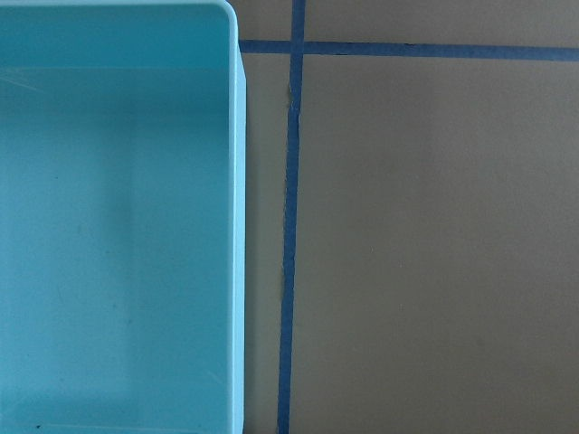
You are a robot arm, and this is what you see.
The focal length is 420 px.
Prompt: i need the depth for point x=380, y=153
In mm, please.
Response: 343 mm, roughly.

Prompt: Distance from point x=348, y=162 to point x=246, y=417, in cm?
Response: It's about 23.4 cm.

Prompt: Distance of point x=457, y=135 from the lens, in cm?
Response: Looks like 34.0 cm.

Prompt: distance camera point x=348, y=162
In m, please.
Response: About 0.344 m from the camera.

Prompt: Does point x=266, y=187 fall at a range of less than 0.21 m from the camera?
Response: No.

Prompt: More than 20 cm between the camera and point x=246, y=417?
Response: Yes.

